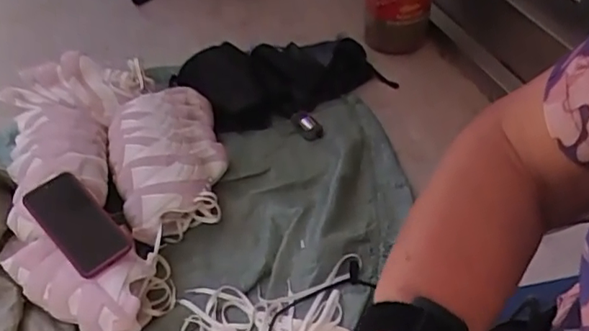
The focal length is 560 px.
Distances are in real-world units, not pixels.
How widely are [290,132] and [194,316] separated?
1.497 ft

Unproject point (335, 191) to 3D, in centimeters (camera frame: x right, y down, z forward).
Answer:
(7.6, 4.7, 101.7)

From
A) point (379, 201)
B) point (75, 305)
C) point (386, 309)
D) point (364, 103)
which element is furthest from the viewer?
point (364, 103)

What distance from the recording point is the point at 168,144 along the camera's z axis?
98.3 cm

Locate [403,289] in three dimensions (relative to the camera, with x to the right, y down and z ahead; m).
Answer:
(0.060, 0.069, 0.307)

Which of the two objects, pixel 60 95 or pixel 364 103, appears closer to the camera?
pixel 60 95

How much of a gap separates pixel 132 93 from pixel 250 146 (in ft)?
0.841

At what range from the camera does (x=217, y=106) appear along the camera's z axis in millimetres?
1167

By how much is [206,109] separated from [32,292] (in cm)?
48.7

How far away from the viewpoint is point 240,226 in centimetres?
102.0

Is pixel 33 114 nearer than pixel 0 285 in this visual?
No

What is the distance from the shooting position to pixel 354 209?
99.8 centimetres

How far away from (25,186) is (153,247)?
223 mm

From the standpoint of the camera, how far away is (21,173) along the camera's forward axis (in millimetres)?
892

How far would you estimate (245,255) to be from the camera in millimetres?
970

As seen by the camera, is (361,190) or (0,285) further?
(361,190)

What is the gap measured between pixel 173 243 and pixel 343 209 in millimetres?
303

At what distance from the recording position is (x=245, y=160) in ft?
3.597

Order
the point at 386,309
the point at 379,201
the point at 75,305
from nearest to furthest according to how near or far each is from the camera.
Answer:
the point at 386,309, the point at 75,305, the point at 379,201

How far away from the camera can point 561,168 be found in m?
0.303

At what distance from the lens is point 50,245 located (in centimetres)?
79.6

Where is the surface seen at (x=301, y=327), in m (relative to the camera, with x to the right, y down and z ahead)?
(0.010, 0.240, 0.827)

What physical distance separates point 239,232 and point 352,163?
0.833 feet
